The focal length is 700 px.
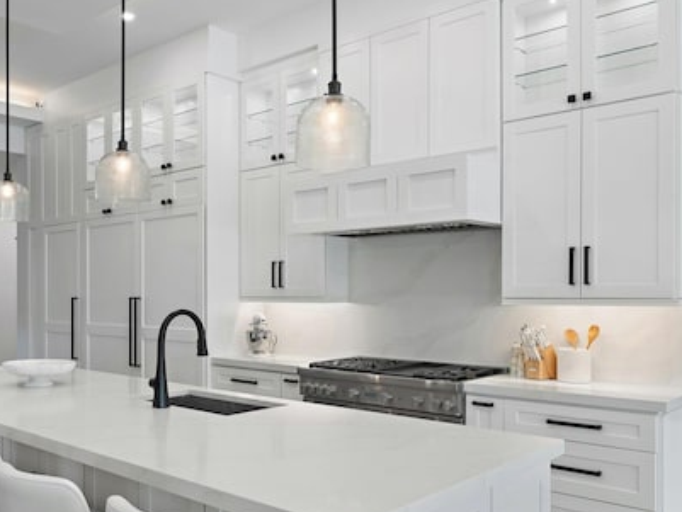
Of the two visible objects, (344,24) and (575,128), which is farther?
(344,24)

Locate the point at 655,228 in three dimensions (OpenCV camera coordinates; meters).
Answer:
(1.42, -0.12, 3.39)

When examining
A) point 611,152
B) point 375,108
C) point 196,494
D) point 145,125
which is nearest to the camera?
point 196,494

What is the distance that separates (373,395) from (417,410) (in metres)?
0.29

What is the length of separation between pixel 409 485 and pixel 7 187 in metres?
2.96

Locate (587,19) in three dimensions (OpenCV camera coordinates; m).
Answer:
(1.18, -1.14, 3.63)

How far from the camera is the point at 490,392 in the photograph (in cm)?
359

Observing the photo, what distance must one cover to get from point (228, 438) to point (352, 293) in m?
2.79

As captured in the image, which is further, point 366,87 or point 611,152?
point 366,87

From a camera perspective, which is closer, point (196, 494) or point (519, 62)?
point (196, 494)

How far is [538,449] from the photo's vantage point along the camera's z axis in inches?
78.5

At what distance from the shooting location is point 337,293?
471cm

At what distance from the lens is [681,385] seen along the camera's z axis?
3576mm

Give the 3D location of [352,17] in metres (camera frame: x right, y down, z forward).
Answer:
(0.06, -1.45, 4.44)

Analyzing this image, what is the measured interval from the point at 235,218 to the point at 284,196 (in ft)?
1.62

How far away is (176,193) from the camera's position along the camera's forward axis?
5082mm

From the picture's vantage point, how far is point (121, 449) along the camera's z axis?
1.89m

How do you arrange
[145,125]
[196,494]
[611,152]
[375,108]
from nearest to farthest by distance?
1. [196,494]
2. [611,152]
3. [375,108]
4. [145,125]

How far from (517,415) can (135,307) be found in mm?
3038

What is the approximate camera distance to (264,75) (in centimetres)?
500

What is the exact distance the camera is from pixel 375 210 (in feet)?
13.4

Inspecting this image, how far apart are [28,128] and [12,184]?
312 cm

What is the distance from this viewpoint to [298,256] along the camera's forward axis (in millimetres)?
4725
